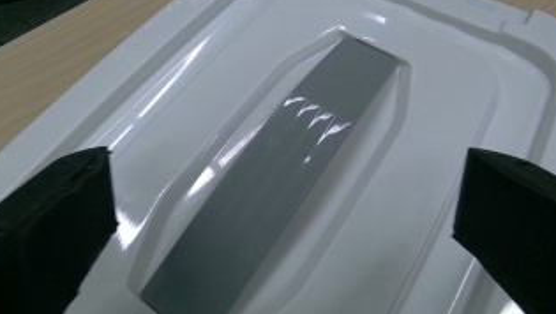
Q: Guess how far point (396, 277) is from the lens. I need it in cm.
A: 24.7
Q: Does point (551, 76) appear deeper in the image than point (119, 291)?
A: Yep
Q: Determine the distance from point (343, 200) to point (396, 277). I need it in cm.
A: 5.8
